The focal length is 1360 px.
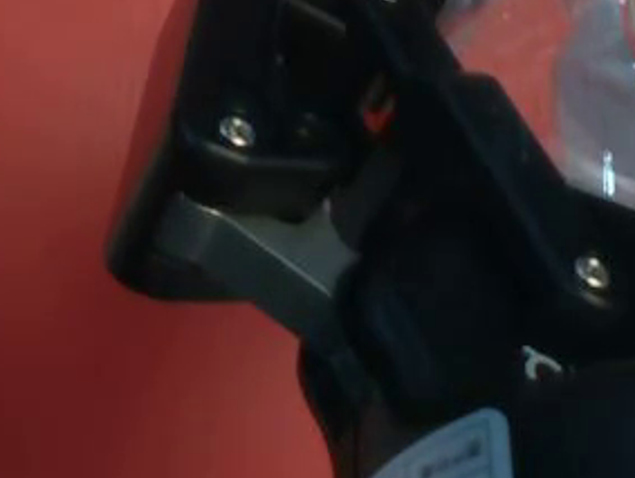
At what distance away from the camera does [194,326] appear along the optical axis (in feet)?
1.225

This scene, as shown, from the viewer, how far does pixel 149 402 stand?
1.211 ft

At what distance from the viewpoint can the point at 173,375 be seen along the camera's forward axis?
0.371 meters

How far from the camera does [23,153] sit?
14.31 inches

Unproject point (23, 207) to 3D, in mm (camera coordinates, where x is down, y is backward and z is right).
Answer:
(-8, -363, -77)

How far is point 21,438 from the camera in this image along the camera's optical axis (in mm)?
360

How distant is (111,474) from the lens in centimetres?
36.6

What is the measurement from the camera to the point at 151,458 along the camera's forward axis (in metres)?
0.369

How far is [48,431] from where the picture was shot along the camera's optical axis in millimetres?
362

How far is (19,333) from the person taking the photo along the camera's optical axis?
0.361 metres
